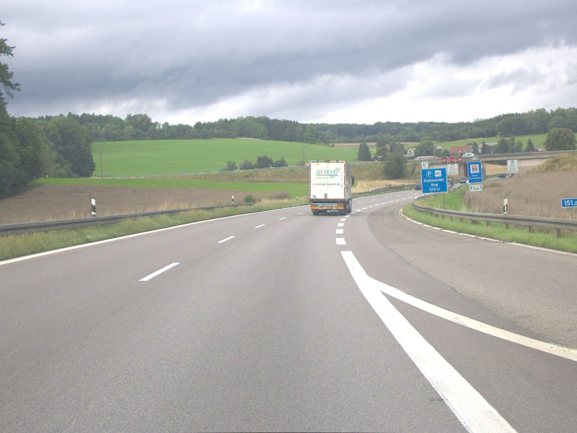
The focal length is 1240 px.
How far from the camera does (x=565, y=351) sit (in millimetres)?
12302

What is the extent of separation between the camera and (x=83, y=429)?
8.05 meters

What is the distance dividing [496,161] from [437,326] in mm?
38629

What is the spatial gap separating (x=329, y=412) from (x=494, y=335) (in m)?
5.32

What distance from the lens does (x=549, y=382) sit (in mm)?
10173

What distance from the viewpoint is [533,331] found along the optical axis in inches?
550

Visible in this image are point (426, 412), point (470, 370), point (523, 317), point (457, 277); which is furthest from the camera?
point (457, 277)

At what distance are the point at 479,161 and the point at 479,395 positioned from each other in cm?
4357

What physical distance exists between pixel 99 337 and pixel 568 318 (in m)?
5.90

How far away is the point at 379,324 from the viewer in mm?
14668

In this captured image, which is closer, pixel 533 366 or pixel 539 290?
pixel 533 366

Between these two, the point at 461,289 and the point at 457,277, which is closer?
the point at 461,289

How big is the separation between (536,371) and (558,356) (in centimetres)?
111

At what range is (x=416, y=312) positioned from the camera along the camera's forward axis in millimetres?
16350

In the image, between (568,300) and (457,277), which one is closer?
(568,300)

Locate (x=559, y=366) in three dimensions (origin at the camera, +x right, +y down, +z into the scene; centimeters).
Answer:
(243, 134, 1109)

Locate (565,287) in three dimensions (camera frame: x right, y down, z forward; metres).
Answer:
(4.59, 1.17, 20.51)

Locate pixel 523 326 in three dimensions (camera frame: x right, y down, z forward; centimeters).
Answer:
(276, 129, 1454)

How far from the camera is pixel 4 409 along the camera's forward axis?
8771mm

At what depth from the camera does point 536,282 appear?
21.6 metres

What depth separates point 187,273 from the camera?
77.7 feet

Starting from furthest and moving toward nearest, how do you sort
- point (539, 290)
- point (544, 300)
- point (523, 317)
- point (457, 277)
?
1. point (457, 277)
2. point (539, 290)
3. point (544, 300)
4. point (523, 317)

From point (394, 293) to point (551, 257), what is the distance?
37.5 ft
